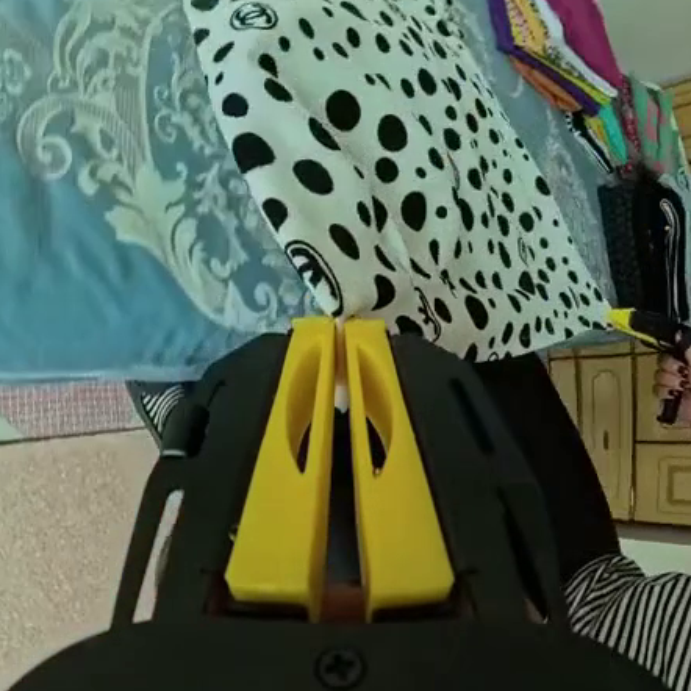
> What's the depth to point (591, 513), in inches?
18.4 inches
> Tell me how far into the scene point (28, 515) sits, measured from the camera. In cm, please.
62.8 centimeters
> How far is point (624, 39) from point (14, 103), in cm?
182.1 centimeters
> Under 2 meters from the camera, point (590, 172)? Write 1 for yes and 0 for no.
1
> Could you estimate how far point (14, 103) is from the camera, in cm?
21.4 centimeters
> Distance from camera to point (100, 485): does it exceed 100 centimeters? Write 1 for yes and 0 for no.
0
